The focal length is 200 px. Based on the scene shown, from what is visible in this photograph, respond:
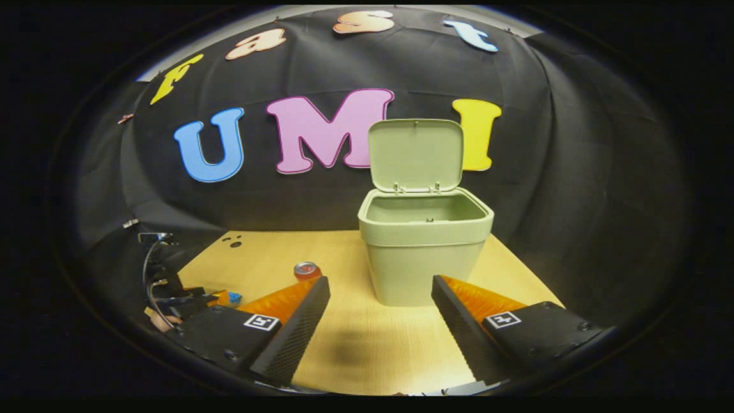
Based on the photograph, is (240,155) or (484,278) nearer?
(484,278)

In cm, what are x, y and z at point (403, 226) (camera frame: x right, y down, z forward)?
(4.7, 2.9, 24.5)

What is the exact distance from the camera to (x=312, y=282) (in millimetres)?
131

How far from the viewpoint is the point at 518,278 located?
386mm

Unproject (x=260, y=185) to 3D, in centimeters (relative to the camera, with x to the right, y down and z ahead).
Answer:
(-39.3, -9.4, 62.6)

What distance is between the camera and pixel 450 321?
0.09 m

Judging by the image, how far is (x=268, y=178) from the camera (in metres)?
0.61

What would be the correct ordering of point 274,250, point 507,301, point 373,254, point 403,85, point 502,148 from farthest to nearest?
point 274,250 → point 502,148 → point 403,85 → point 373,254 → point 507,301

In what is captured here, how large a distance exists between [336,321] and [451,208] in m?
0.40

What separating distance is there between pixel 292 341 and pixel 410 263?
0.24 m

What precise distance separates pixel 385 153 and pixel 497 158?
0.45 metres

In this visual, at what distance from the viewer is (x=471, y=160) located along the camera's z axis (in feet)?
1.83

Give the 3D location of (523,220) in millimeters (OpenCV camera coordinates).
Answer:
(676, 56, 624)

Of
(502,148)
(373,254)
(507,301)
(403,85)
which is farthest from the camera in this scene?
(502,148)

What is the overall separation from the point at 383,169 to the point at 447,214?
0.636 feet

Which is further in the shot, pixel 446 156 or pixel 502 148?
pixel 502 148

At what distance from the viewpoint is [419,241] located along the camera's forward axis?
25.2 cm

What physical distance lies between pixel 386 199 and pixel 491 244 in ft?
1.51

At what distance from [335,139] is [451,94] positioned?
1.281ft

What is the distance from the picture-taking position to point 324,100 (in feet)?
1.54

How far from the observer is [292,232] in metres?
0.79

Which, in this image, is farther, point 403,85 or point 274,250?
point 274,250

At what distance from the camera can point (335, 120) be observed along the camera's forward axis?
0.51 metres
